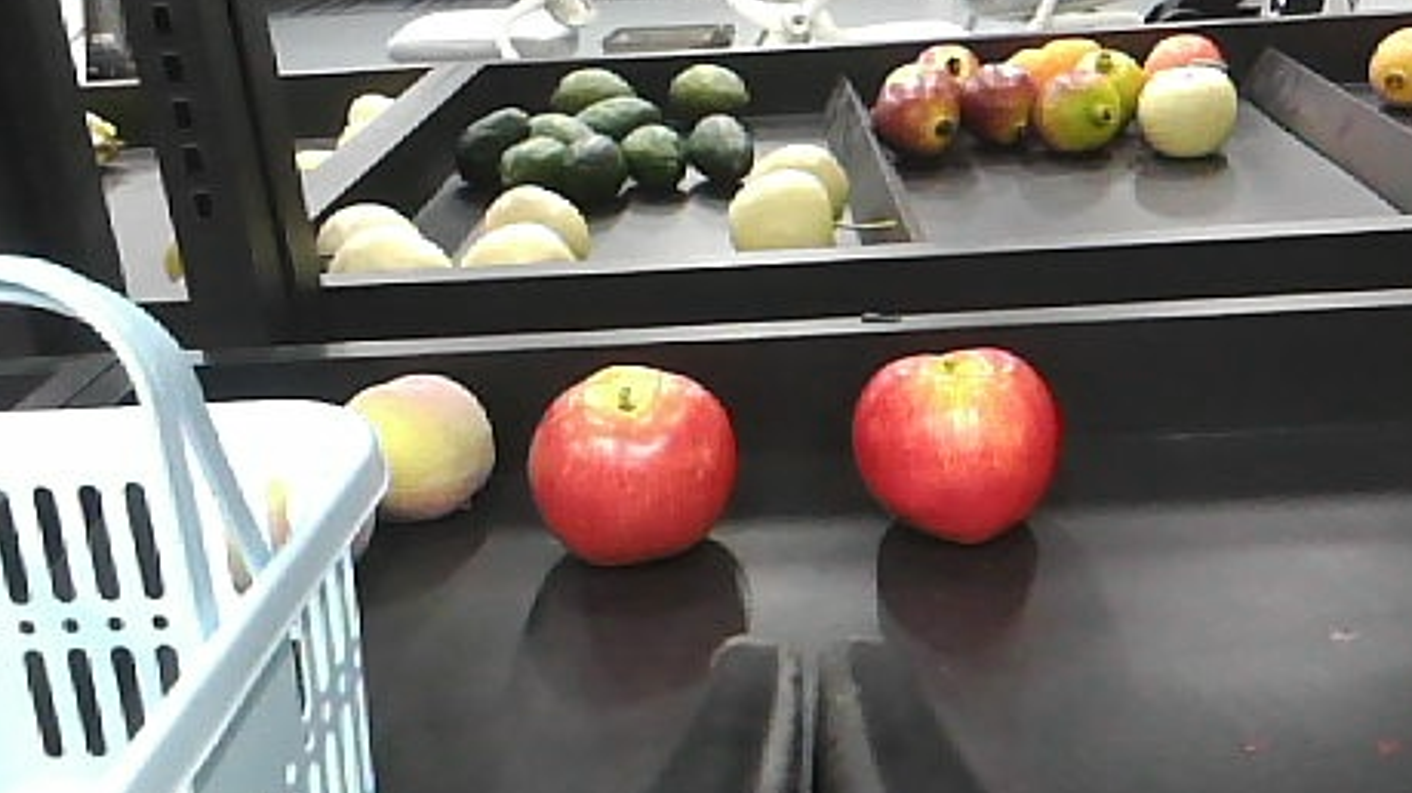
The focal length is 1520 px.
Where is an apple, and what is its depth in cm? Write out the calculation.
Position in the image: (632, 465)
Endpoints: (527, 465), (736, 465)
Size in the image = 736 - 527 = 209 px
Actual size ≈ 9.7 cm
Depth = focal length × actual size / size in the image = 1520 × 9.7 / 209 = 70.5 cm
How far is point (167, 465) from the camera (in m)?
0.38
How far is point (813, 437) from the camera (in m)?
0.82
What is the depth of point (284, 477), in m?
0.53
